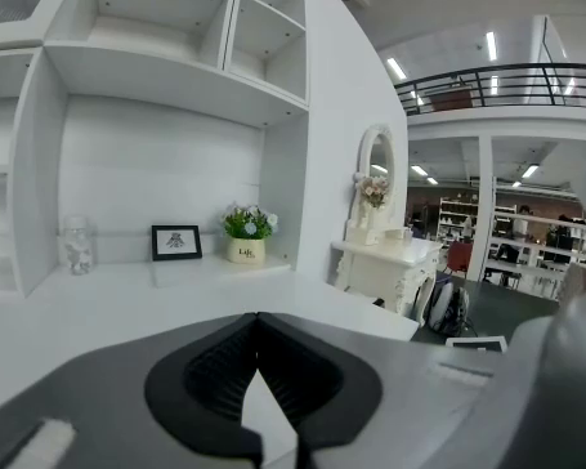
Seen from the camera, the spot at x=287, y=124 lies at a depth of 60 cm.
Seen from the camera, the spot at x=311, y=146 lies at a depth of 56 cm.
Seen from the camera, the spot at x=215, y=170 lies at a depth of 61 cm.
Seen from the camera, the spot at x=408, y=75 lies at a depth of 400 cm.
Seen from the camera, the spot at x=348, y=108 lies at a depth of 107 cm.
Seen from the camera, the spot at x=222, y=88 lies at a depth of 39 cm.
